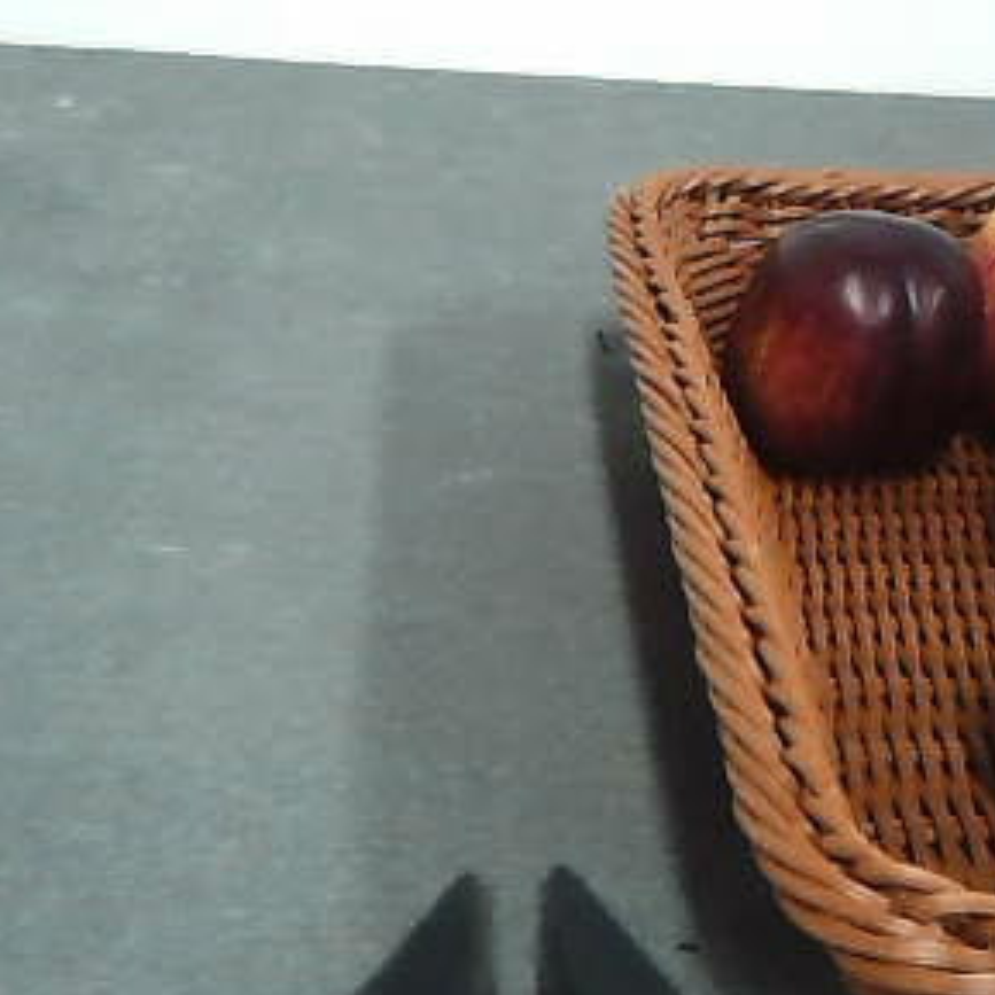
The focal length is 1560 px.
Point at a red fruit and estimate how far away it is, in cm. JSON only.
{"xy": [855, 335], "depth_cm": 36.5}
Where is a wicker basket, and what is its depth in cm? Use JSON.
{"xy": [862, 611], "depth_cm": 34.7}
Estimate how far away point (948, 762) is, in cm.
30.7
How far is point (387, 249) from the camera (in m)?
0.53
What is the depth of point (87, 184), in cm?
56.0
